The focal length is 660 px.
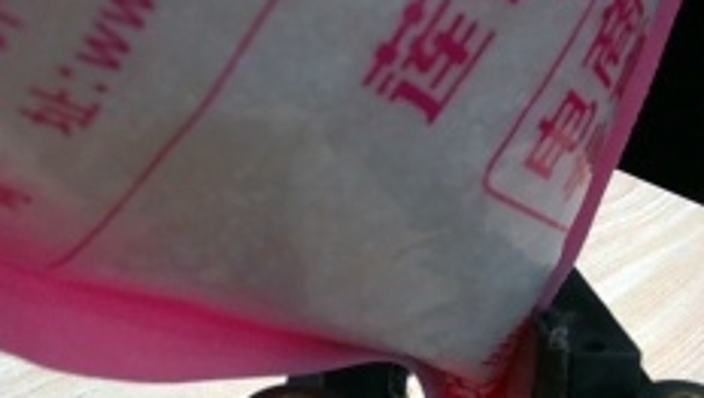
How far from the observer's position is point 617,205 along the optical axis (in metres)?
0.306

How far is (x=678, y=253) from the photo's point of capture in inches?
10.62

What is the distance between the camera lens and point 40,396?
0.569 ft

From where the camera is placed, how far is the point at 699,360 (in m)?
0.209

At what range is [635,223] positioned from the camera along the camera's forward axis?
0.961ft

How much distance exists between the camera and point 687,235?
284 mm
